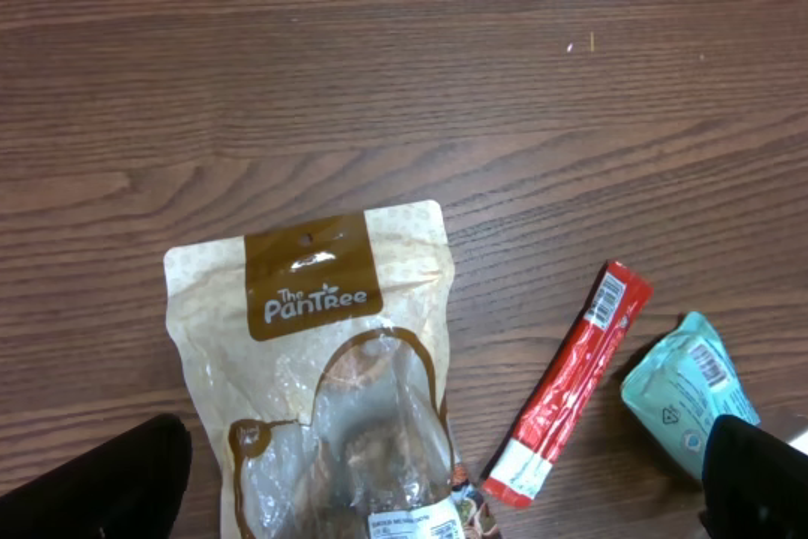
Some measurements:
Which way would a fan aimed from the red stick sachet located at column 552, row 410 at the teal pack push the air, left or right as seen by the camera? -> right
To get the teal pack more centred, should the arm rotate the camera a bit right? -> yes
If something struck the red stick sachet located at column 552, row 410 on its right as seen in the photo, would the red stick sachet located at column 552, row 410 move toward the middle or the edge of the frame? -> the middle
